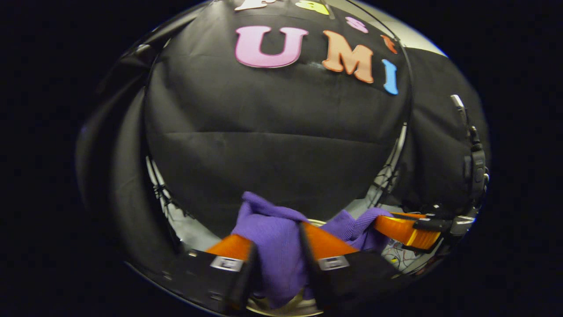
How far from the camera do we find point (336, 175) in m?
0.716

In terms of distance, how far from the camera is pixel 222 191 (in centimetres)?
58.0

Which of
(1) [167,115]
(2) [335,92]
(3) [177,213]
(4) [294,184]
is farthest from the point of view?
(3) [177,213]

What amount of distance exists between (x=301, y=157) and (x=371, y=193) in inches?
53.28

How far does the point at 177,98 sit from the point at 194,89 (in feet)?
0.240

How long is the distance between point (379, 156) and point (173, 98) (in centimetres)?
113.3

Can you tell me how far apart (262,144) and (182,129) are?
312 mm

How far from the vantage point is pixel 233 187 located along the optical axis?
58.6 cm

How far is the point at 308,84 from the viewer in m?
0.455

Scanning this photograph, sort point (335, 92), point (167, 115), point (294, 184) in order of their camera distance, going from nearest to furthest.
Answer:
point (167, 115)
point (335, 92)
point (294, 184)

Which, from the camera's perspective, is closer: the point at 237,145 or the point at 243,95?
the point at 243,95

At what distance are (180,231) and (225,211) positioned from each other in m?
0.716

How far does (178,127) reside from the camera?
0.393 meters

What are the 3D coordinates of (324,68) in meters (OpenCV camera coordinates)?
(0.176, -0.426, 0.428)

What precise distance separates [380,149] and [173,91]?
1100 mm

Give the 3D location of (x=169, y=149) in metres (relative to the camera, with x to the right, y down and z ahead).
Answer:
(-0.422, -0.055, 0.410)

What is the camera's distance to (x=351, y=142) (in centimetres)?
62.8

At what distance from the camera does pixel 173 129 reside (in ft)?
1.266

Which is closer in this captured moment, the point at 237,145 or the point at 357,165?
the point at 237,145

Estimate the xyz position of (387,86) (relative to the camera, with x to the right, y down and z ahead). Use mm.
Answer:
(603, -483, 507)

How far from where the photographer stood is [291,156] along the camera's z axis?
0.587 m

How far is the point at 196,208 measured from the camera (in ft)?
1.935
